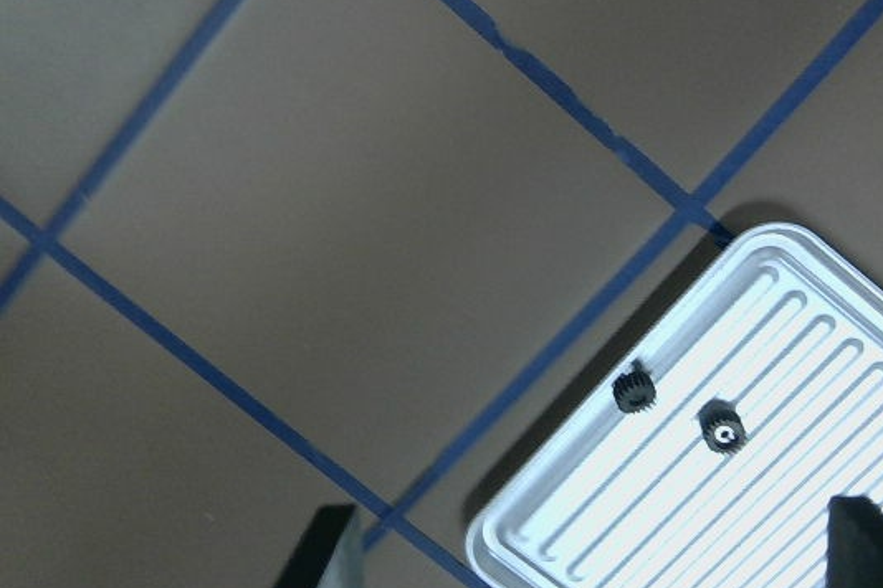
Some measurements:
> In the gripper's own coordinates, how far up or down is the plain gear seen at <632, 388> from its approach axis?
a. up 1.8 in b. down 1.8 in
b
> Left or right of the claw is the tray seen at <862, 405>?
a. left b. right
b
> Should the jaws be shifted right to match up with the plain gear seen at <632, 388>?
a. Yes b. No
a
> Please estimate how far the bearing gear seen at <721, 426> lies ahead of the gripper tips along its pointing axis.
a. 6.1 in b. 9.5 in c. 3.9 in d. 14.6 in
b
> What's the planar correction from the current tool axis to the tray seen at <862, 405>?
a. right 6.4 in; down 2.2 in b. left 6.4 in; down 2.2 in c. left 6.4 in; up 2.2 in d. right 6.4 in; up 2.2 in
a
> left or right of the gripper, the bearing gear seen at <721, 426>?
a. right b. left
a
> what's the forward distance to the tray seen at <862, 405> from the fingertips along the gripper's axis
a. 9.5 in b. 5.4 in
a
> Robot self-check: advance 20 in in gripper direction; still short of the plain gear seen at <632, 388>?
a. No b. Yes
a
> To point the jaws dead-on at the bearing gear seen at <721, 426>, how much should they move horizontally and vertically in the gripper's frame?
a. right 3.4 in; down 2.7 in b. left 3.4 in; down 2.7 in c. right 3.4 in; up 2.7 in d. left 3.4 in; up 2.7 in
a
